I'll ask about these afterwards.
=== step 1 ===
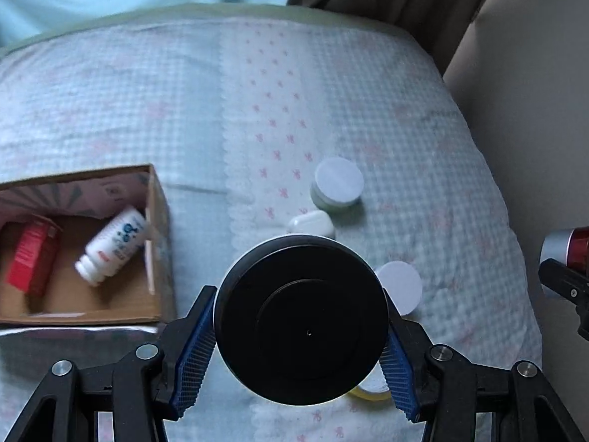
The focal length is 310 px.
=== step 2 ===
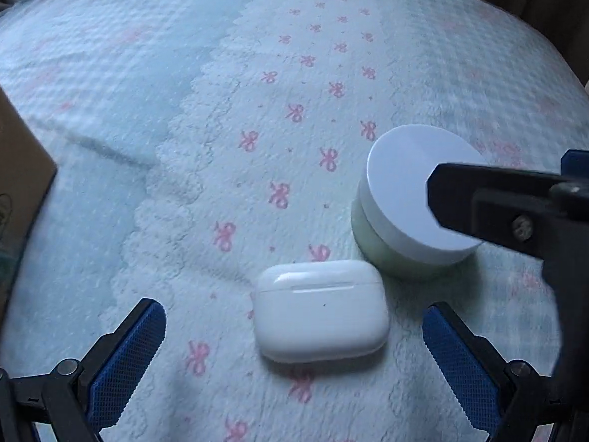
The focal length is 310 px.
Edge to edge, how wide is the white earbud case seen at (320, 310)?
approximately 5.7 cm

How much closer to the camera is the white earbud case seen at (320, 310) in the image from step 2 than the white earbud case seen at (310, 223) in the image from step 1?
28.6 cm

